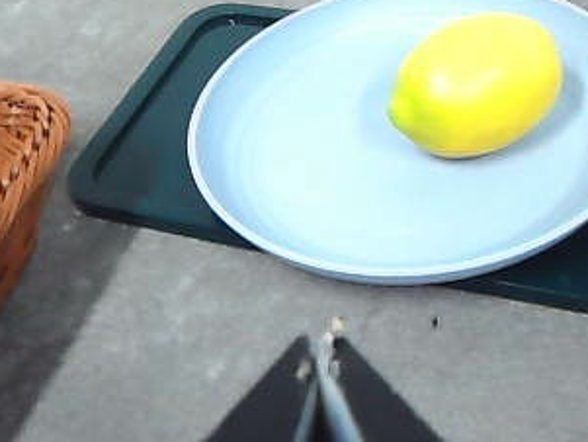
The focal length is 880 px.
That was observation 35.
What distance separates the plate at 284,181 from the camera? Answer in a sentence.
The estimated depth of the plate at 284,181 from the camera is 39.3 centimeters.
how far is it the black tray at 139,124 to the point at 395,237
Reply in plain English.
Straight-line distance, the black tray at 139,124 to the point at 395,237: 16.1 centimeters.
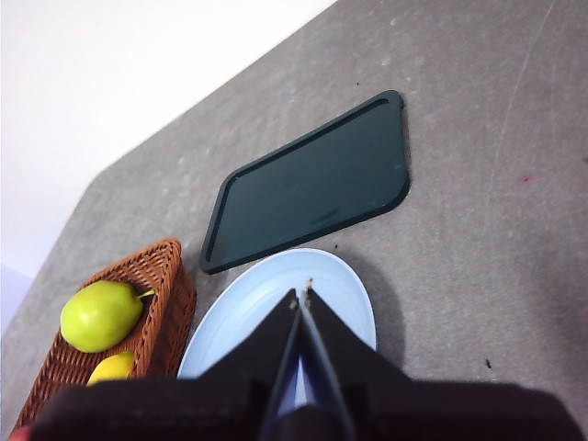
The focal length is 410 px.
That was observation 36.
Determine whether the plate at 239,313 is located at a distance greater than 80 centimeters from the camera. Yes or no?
no
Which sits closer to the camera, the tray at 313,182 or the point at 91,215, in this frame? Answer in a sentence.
Comparing the tray at 313,182 and the point at 91,215, the smaller distance from the camera belongs to the tray at 313,182.
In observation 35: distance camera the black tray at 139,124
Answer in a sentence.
The black tray at 139,124 appears at a camera distance of 45.0 centimeters.
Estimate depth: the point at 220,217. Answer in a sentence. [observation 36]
Relative to the camera, the point at 220,217 sits at a depth of 52.4 centimeters.
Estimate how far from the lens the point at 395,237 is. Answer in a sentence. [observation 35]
As far as I can tell, the point at 395,237 is 35.9 centimeters from the camera.
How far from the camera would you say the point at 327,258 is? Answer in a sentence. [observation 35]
The point at 327,258 is at a depth of 35.6 centimeters.
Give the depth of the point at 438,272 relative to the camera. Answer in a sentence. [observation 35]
Relative to the camera, the point at 438,272 sits at a depth of 31.2 centimeters.
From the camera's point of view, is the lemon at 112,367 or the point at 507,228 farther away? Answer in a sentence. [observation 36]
Of the point at 507,228 and the lemon at 112,367, the more remote from the camera is the lemon at 112,367.
